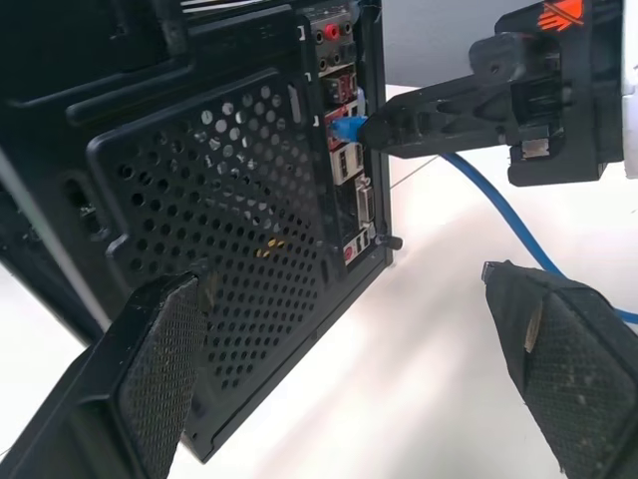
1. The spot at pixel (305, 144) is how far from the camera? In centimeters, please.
19.2 cm.
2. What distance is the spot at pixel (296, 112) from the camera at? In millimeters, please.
182 mm.
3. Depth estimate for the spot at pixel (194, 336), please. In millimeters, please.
88 mm.
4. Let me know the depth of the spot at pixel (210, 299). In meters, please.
0.099 m.
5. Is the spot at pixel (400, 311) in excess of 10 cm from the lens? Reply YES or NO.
YES.
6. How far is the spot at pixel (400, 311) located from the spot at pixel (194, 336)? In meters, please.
0.194 m.
